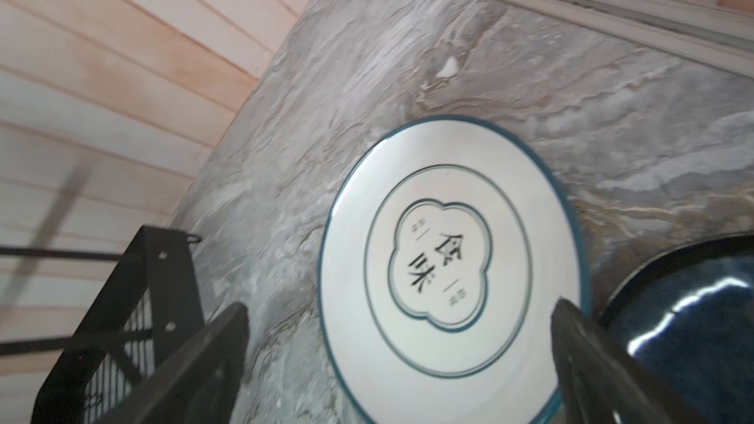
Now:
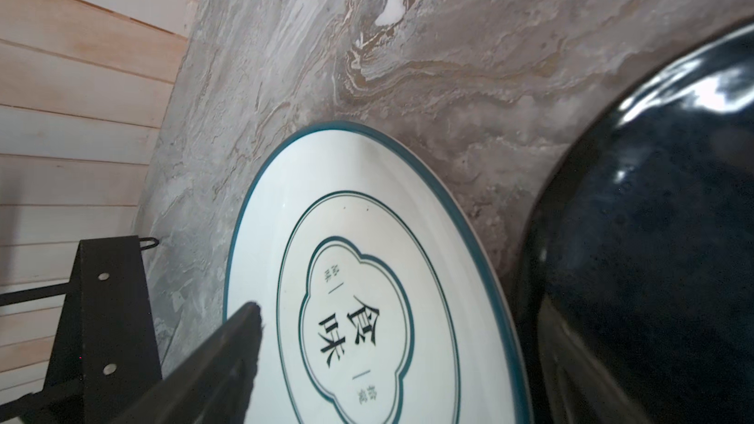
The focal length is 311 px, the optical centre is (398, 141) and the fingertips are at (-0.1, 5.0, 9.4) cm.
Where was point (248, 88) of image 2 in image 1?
[323, 113]
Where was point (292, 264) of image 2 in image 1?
[381, 229]
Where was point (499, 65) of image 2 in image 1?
[517, 100]
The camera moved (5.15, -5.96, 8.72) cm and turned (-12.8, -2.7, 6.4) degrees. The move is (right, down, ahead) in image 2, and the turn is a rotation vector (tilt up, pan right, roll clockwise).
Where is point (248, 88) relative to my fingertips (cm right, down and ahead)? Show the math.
In image 1: (323, 113)
Lens distortion: small
Corrected for the turn = (323, 113) rotated by (12.8, 2.7, -6.4) degrees = (329, 49)
Shift in x = 329 - 248 = 81 px
Pixels from centre = 329 - 398 = -69 px
Depth = (focal length * move right - pixels from centre * move ahead) / shift = (311 * 5.15 - (-69) * 8.72) / 81 = (1601.65 - (-601.68)) / 81 = 2203.33 / 81 = 27.2 cm
Right of the camera ~ -13.0 cm
Down from the camera ~ -4.4 cm
From the fingertips = (right, down, depth) - fingertips = (-13.0, -4.4, 27.2) - (-0.1, 5.0, 9.4) = (-12.9, -9.4, 17.8) cm
Between the fingers? no
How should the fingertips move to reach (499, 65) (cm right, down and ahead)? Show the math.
In image 1: (517, 100)
Lens distortion: small
Corrected for the turn = (517, 100) rotated by (12.8, 2.7, -6.4) degrees = (532, 9)
Shift in y = 9 - 65 = -56 px
Pixels from centre = 9 - 141 = -132 px
Depth = (focal length * move down - pixels from centre * move ahead) / shift = (311 * (-5.96) - (-132) * 8.72) / (-56) = (-1853.56 - (-1151.04)) / (-56) = -702.52 / (-56) = 12.5 cm
Right of the camera ~ 4.1 cm
Down from the camera ~ -2.9 cm
From the fingertips = (right, down, depth) - fingertips = (4.1, -2.9, 12.5) - (-0.1, 5.0, 9.4) = (4.2, -7.9, 3.1) cm
Between the fingers? no
